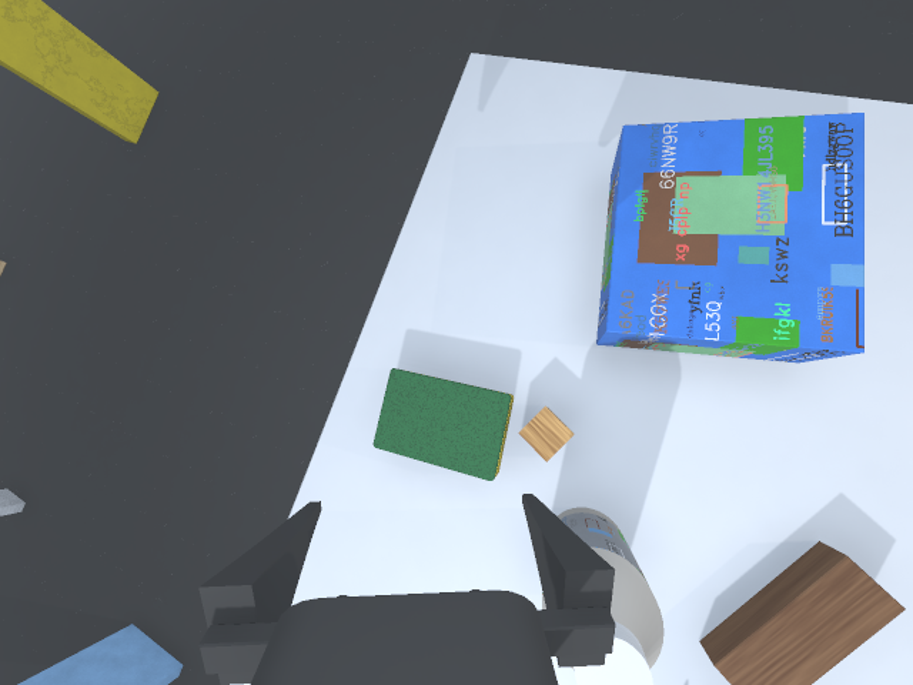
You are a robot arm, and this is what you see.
How far away along the pointing direction is the cube located at (545, 433) from the gripper fingertips? Answer in m. Answer: Close to 0.116 metres.
What lateral offset do the fingertips have to make up to be aligned with the bottle? Answer in m. Answer: About 0.093 metres to the right, I think.
In the image seen by the wrist camera, must the arm shift upward or downward to aim at point (849, 338)? Answer: The gripper should go up.
